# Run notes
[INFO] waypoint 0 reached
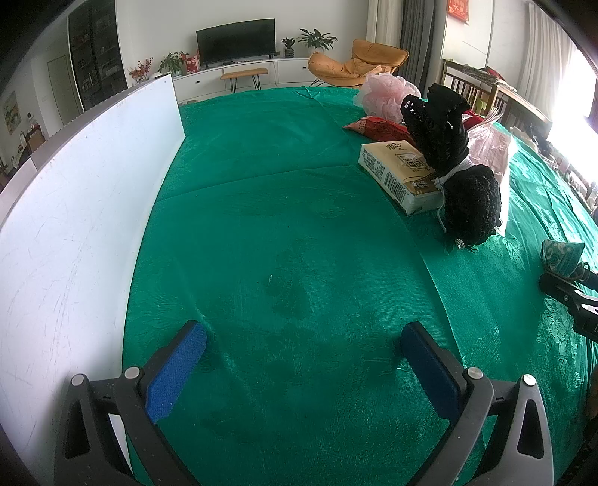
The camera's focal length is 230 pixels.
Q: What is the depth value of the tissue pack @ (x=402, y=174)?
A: 15.4 cm
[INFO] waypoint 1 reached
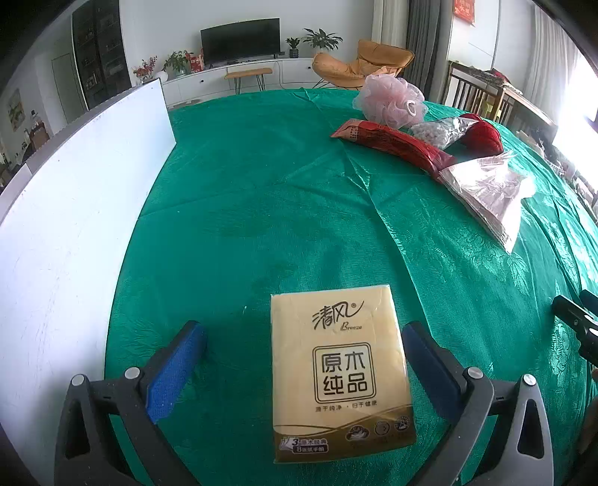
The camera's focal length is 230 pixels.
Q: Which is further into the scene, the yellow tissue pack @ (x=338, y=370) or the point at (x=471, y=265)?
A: The point at (x=471, y=265)
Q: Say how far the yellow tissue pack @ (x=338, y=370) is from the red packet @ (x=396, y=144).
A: 20.9 cm
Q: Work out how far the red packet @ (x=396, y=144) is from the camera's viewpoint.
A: 19.4 cm
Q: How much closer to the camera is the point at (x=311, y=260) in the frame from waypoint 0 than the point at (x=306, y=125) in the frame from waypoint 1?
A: 11.8 cm
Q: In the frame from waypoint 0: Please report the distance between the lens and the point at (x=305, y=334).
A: 11.1 cm
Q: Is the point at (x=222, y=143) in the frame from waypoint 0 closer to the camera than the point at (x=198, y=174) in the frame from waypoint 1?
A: No
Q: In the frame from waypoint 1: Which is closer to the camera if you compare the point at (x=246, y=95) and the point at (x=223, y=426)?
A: The point at (x=223, y=426)
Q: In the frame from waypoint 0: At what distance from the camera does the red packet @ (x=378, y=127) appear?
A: 21.9 cm
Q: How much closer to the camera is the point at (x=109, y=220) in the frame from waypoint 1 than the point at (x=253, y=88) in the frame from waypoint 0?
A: 187.7 cm
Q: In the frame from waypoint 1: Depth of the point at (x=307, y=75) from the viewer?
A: 198.0 cm
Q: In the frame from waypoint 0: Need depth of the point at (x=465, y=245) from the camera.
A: 13.9 cm
